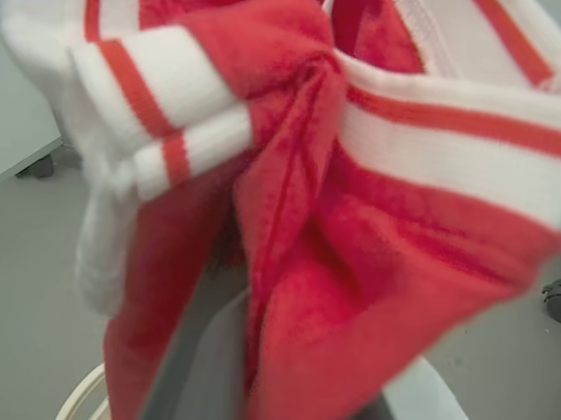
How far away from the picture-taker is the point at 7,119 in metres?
0.834

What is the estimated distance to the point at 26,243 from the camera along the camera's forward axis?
2.754ft

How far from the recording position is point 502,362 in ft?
2.108

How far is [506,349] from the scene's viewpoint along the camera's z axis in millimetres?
656

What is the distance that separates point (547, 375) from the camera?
0.627 m

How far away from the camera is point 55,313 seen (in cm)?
71.8

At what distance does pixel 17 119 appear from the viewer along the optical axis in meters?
0.853

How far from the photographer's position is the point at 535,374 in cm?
62.9

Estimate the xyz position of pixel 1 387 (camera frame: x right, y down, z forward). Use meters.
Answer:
(-0.363, 0.232, 0.624)

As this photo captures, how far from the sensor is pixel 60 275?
777 millimetres

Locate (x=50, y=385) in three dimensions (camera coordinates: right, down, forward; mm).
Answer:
(-298, 228, 628)
